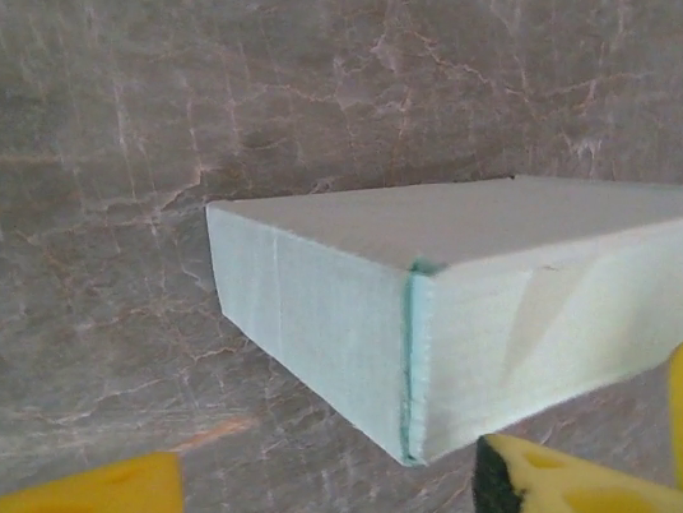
Operator: What is the distance between the camera and point <126, 503>, in cm? Tell me briefly.
Robot: Roughly 6.9 cm.
Operator: Camera distance of point <502, 92>, in cm? Answer in a sentence.
Robot: The camera is 23.2 cm from point <502, 92>.
Operator: does point <189, 286> exceed 10 cm in distance from the camera
Robot: Yes.
Operator: How far is point <329, 347> from point <189, 286>, in cm? Tell me briefly.
Robot: Just about 7.6 cm.
Operator: How far away from the viewer does point <126, 33> sit, in cm? Tell me briefly.
Robot: Maybe 14.3 cm.
Operator: What's the distance from my viewpoint to point <421, 296>, in cm? Tell me briefly.
Robot: Looks like 8.6 cm.
